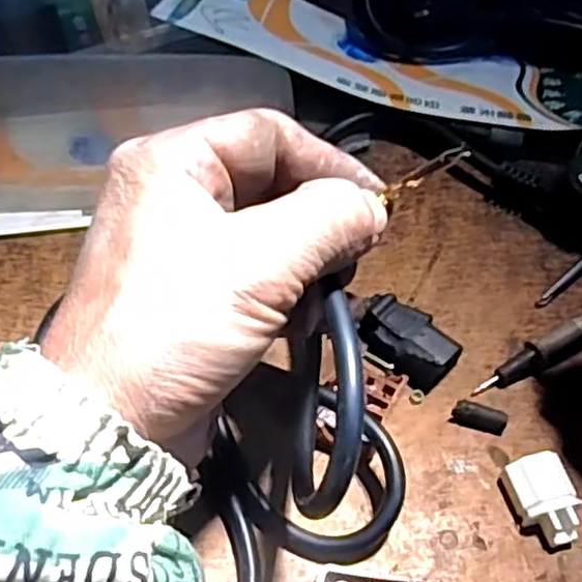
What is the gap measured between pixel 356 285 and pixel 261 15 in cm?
17.9

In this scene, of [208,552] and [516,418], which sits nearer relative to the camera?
[208,552]

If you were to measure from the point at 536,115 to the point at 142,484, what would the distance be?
29.2 cm

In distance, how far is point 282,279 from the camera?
18.9cm

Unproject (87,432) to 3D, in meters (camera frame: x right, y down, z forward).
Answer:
(-0.051, 0.035, 0.174)

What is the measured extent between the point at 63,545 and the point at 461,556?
156 mm

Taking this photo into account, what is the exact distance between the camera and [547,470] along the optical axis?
266mm

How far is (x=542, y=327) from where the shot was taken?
0.322 meters

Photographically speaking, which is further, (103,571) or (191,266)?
(191,266)

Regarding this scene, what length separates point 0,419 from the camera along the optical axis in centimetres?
17.0

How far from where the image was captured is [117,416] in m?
0.178

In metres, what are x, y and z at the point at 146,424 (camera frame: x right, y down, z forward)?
(-0.038, 0.035, 0.185)

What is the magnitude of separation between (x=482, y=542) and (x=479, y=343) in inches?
3.60

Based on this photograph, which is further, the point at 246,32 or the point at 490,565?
the point at 246,32

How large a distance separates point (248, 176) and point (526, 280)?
165 mm

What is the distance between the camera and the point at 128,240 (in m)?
0.197

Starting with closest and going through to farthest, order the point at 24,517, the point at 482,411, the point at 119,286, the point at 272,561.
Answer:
the point at 24,517
the point at 119,286
the point at 272,561
the point at 482,411

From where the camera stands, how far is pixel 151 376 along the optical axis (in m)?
0.181

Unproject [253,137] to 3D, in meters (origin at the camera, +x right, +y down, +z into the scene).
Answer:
(-0.012, -0.046, 0.228)

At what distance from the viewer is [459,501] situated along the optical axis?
10.66 inches

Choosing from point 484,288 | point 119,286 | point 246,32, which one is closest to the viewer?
point 119,286

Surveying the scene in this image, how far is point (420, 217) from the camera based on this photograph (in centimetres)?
36.4

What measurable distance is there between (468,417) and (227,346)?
5.60 inches
